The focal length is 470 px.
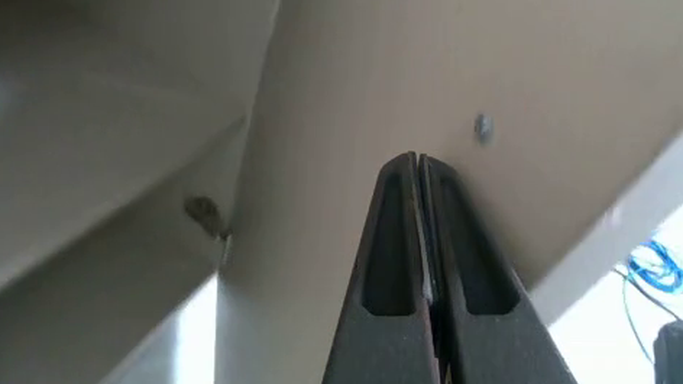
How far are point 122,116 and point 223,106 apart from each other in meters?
0.098

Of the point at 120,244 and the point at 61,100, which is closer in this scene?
the point at 61,100

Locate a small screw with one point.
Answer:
(484, 131)

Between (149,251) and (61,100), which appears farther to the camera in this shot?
(149,251)

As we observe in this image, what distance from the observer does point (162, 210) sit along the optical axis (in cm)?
63.6

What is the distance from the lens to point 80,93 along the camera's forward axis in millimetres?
449

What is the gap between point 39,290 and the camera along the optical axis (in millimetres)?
567

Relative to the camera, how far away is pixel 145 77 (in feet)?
1.625

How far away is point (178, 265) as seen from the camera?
0.650 meters

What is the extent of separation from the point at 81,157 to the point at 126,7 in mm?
186

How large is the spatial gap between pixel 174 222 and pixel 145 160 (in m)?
0.238

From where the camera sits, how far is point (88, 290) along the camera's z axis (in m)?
0.586

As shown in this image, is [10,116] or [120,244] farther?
[120,244]

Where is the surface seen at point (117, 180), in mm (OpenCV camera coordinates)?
(-178, -9, 393)

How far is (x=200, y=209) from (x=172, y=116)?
6.64 inches

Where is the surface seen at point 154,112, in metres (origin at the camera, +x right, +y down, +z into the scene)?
(-0.178, -0.076, 0.467)

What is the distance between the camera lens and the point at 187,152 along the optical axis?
44.0cm

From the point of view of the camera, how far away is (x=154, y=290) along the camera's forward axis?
616mm
